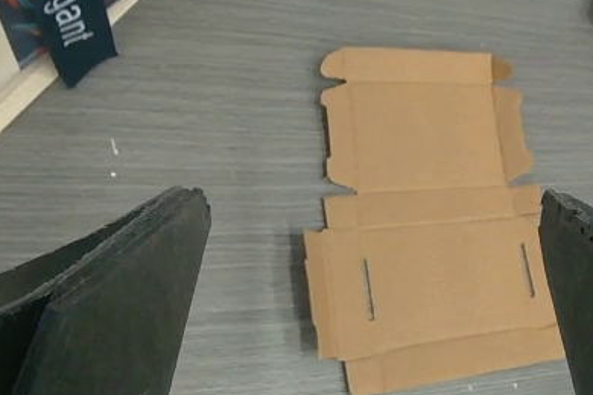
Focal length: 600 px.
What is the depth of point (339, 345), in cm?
37.1
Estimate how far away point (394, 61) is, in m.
0.459
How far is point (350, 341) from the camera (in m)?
0.374
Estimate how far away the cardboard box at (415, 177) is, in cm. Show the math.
Actual size ≈ 23.7 cm
Edge pixels: (397, 50), (444, 378)
Size in the image = √((444 - 397)² + (378 - 50)²) = 331 px
Distance from the camera = focal length · actual size / size in the image = 600 · 23.7 / 331 = 43.0 cm
